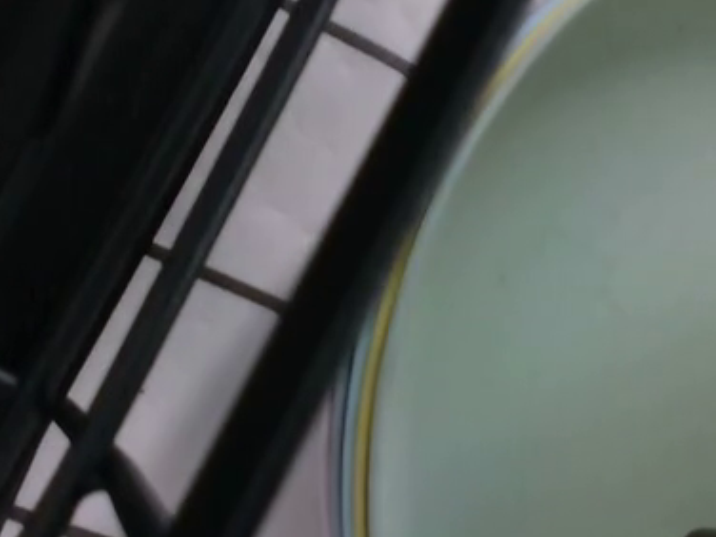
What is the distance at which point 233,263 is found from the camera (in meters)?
0.201

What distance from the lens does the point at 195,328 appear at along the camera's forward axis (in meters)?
0.198

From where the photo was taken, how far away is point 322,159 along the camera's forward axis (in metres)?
0.207

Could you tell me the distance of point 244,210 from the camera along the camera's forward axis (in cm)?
20.2

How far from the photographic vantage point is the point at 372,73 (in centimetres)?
21.1

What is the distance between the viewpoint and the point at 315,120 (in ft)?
0.679

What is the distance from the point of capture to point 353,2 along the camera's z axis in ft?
0.690
